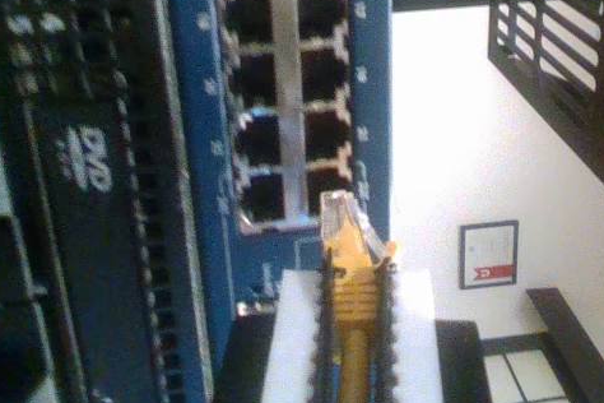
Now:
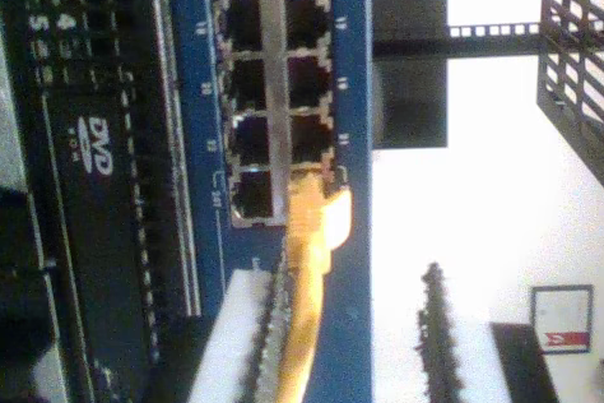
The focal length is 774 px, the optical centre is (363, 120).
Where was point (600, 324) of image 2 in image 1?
[525, 256]
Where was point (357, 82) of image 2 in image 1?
[378, 73]
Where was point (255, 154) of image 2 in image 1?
[265, 155]
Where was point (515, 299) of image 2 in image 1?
[444, 237]
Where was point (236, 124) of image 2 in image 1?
[243, 124]
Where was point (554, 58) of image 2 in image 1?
[504, 10]
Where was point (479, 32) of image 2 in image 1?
out of view
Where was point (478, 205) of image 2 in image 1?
[408, 150]
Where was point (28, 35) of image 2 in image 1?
[8, 39]
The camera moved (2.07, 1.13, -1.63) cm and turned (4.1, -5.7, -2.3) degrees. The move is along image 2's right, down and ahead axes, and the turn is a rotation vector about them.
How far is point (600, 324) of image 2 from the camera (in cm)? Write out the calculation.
In image 1: (525, 256)
Lens distortion: small
Without the rotation = (525, 256) rotated by (-4.1, 5.7, 2.3) degrees = (604, 327)
Shift in x = 604 − 600 = 4 px, too small to triangulate
Depth by eye ≈ 282.8 cm
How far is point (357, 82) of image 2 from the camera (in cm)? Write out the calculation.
In image 1: (378, 73)
Lens distortion: small
Without the rotation = (378, 73) rotated by (-4.1, 5.7, 2.3) degrees = (456, 131)
Shift in x = 456 − 357 = 99 px
Pixels from centre = 456 − 363 = 93 px
Depth = (focal length × move right − pixels from centre × move ahead) / shift = (774 × 2.07 − 93 × (-1.63)) / 99 = (1602.18 − (-151.59)) / 99 = 1753.77 / 99 = 17.7 cm
